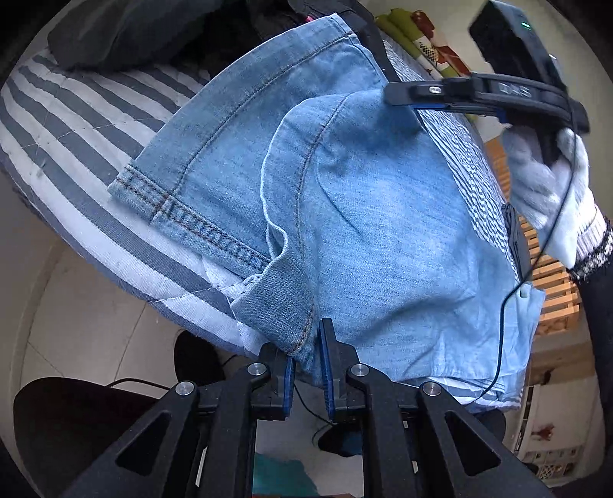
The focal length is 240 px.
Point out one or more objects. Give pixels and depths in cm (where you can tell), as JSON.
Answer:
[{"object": "light-blue denim pants", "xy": [364, 215], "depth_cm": 18.8}, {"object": "grey-striped quilted mattress", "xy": [77, 126]}]

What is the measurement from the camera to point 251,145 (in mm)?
166

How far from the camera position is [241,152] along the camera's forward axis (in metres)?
0.161

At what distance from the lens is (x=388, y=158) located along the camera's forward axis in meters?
0.211

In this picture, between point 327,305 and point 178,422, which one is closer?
point 178,422

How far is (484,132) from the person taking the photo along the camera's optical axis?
1.266m

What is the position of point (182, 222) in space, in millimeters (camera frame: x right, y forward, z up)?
(-80, 139, 24)

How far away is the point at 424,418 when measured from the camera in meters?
0.061

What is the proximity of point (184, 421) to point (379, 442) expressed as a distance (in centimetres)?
6.0

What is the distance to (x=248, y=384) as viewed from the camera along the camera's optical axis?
0.254ft

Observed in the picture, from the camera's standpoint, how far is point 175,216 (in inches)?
5.40

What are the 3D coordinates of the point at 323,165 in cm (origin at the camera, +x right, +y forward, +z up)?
(1.4, 17.8, 7.5)

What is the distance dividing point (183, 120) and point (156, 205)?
0.218ft

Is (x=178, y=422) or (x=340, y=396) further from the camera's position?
(x=340, y=396)

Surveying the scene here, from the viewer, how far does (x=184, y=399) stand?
65 mm

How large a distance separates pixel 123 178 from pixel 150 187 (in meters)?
0.022

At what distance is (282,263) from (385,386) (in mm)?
70
